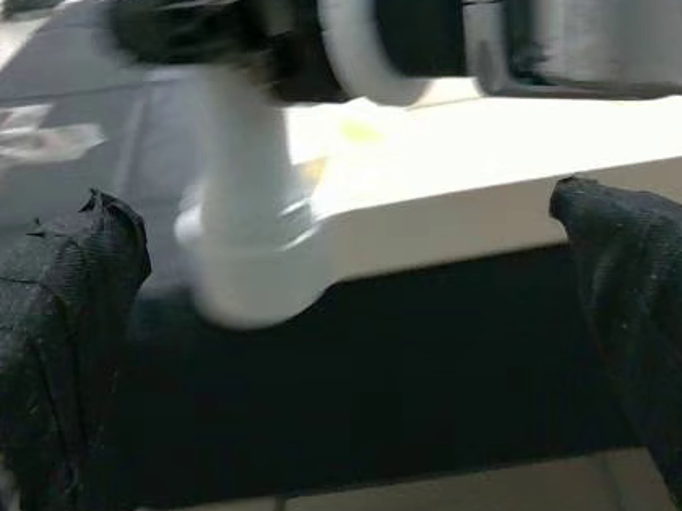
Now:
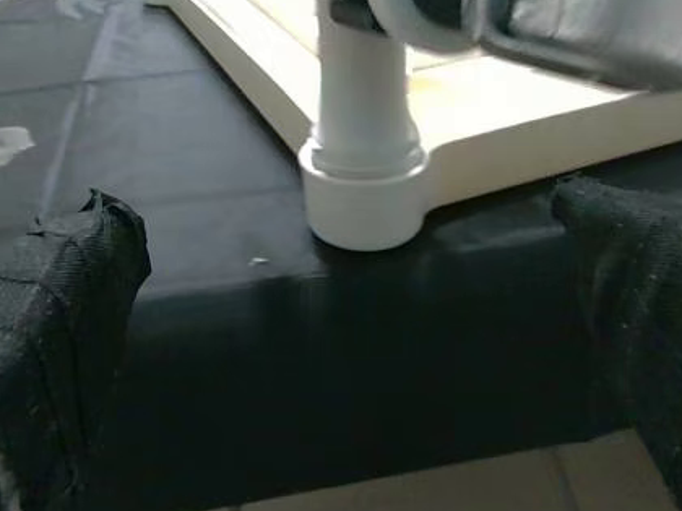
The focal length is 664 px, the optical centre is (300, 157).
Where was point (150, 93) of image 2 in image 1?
hidden
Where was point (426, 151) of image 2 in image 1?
moved
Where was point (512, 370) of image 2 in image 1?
[559, 363]
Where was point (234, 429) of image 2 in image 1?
[292, 407]
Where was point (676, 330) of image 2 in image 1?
on the gripper
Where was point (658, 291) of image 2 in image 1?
on the gripper
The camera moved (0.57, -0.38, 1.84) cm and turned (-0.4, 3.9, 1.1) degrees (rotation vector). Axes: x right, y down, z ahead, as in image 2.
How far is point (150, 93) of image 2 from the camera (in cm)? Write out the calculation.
Match in image 1: hidden, so can't triangulate
Estimated depth ≈ 48.2 cm
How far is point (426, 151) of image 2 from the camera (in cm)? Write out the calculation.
Match in image 1: it moved, so can't triangulate
Estimated depth ≈ 28.2 cm
